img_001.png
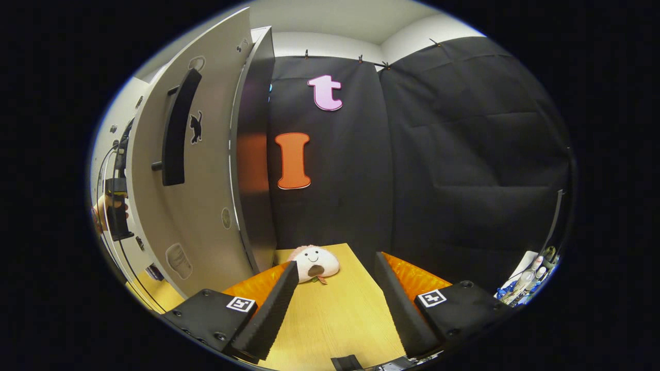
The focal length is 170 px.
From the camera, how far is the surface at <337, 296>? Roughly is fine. Its depth is about 0.45 meters.
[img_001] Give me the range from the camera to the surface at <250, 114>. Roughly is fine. That's 0.38 meters.
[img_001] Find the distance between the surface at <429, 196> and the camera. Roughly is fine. The depth is 0.76 meters.
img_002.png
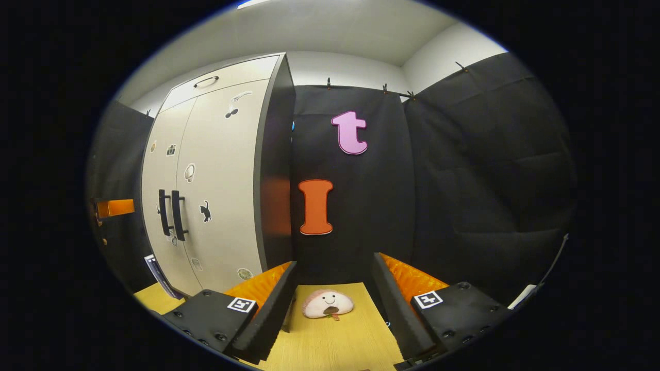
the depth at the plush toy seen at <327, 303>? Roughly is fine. It's roughly 0.51 meters from the lens.
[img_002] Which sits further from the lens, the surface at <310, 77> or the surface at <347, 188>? It's the surface at <310, 77>.
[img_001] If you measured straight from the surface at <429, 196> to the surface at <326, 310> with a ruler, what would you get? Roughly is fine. Straight line: 0.76 meters.
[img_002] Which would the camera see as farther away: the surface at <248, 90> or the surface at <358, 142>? The surface at <358, 142>, by depth.
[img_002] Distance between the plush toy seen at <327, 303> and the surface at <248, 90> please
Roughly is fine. I'd say 0.86 meters.
